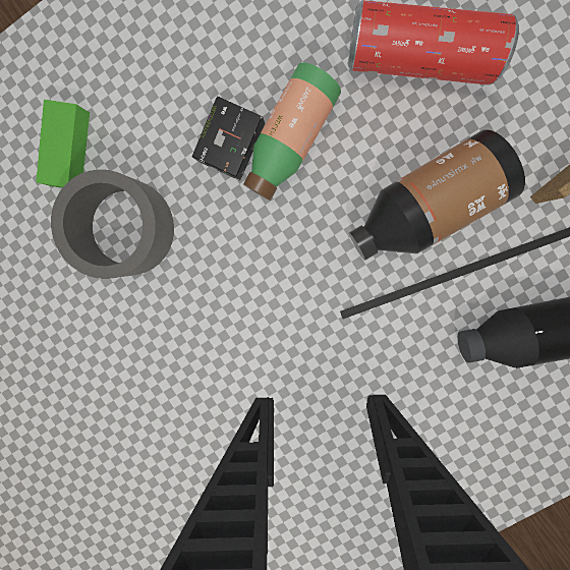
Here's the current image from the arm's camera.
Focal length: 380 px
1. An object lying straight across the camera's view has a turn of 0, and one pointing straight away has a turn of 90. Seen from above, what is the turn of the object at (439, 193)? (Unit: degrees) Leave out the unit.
30
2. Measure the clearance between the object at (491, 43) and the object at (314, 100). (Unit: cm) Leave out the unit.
2.2
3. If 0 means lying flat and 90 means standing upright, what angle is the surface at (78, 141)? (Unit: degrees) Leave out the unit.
90
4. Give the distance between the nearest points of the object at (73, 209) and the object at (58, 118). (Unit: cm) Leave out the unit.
1.2
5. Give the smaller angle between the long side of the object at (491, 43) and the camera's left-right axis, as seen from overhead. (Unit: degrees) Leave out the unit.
8
